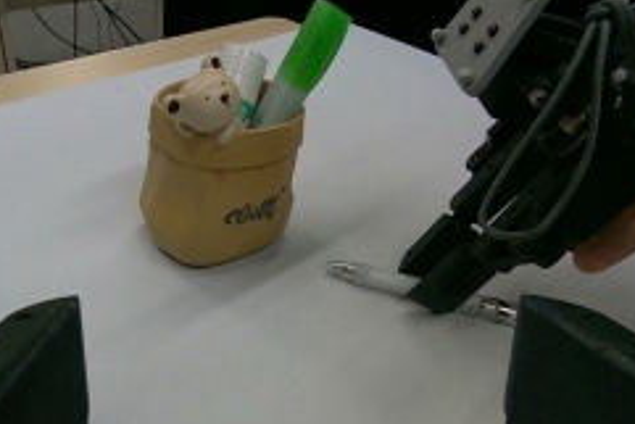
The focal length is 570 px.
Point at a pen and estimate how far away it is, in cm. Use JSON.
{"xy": [483, 306], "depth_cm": 29.4}
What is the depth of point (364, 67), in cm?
56.4
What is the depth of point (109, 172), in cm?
37.0
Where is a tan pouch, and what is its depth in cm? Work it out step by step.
Position in the image: (217, 190)
Edges: (149, 168), (290, 190)
Size in the image = √((290 − 149)² + (190 − 168)²) = 143 px
Actual size ≈ 7.3 cm
Distance from the camera = focal length × actual size / size in the image = 570 × 7.3 / 143 = 29.1 cm
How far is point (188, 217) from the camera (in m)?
0.286
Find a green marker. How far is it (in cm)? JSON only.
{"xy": [320, 35], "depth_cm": 27.5}
